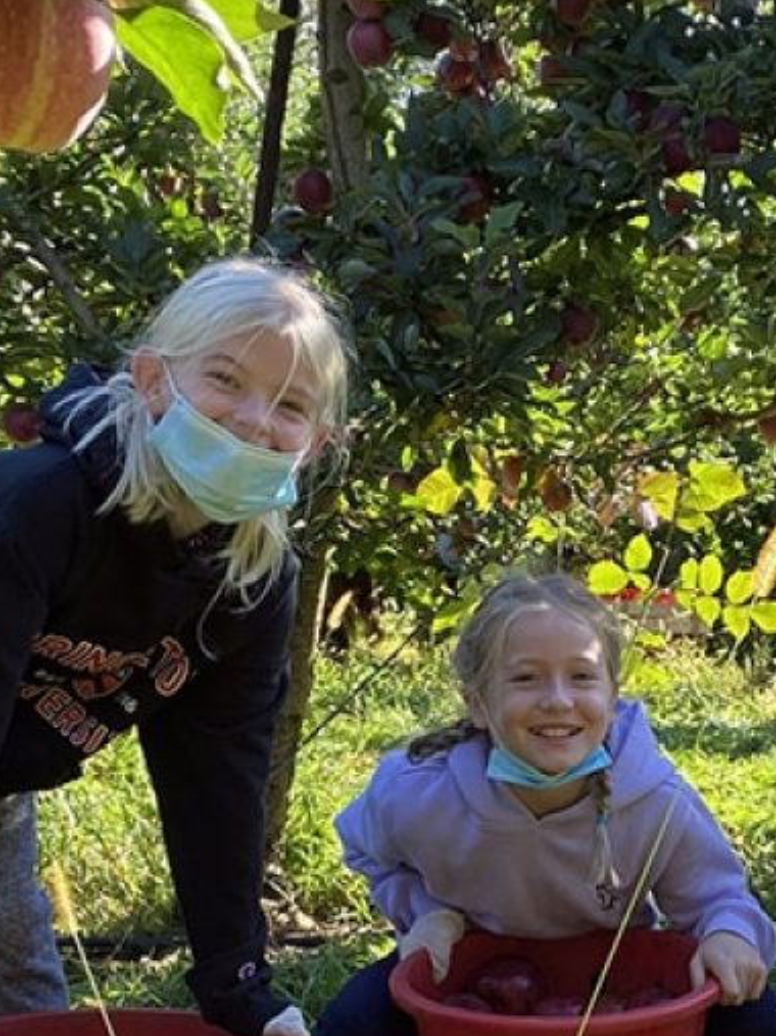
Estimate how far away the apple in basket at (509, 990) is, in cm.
266.2
